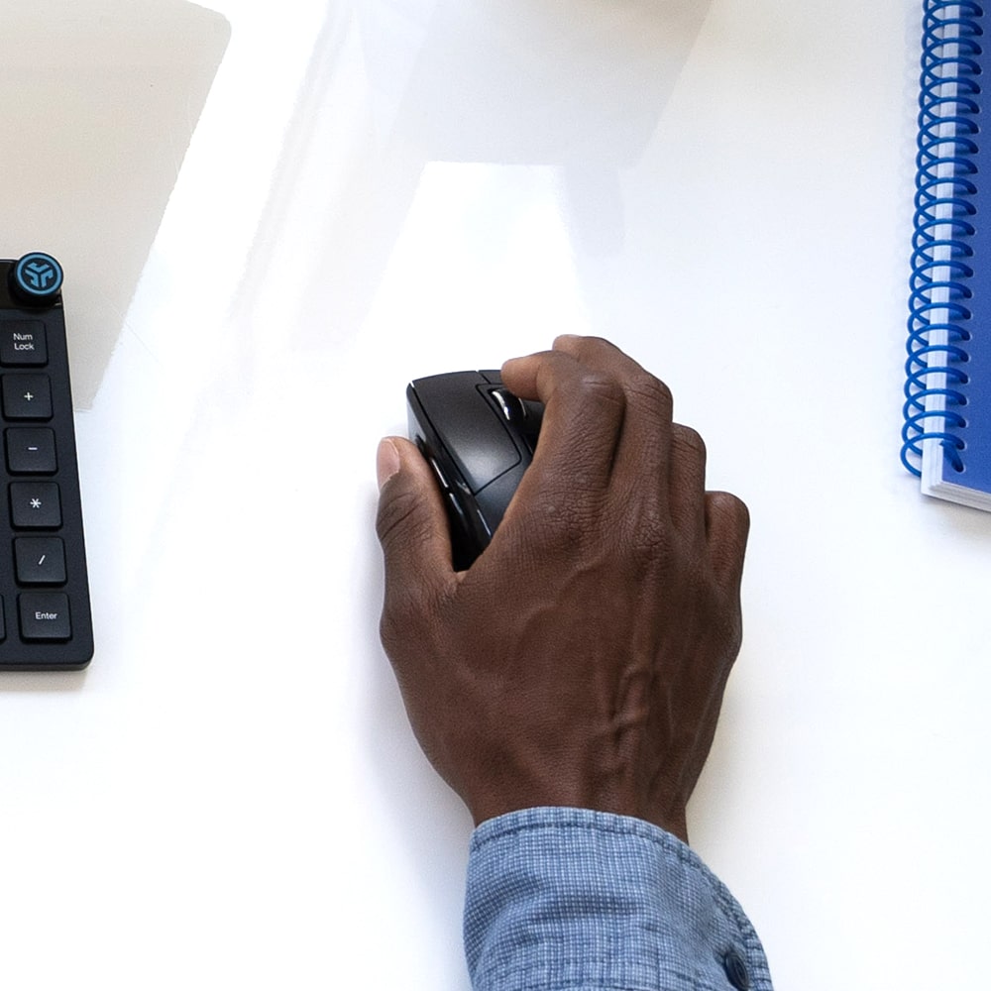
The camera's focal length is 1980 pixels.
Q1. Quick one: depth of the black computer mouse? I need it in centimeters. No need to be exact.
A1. 64 cm

